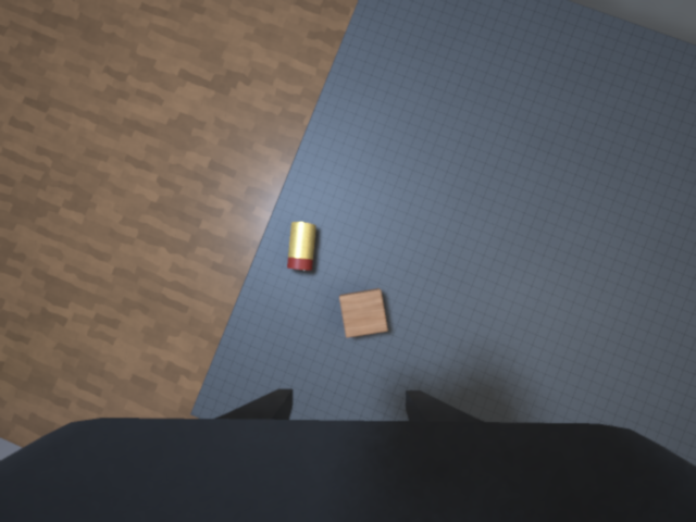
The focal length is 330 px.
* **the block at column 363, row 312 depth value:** 42 cm
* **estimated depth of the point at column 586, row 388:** 44 cm
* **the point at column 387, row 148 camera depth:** 46 cm
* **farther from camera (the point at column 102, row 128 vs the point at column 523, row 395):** the point at column 102, row 128
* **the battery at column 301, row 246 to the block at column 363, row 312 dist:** 12 cm
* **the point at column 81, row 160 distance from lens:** 125 cm
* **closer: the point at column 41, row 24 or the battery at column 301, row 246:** the battery at column 301, row 246
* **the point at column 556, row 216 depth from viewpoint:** 45 cm
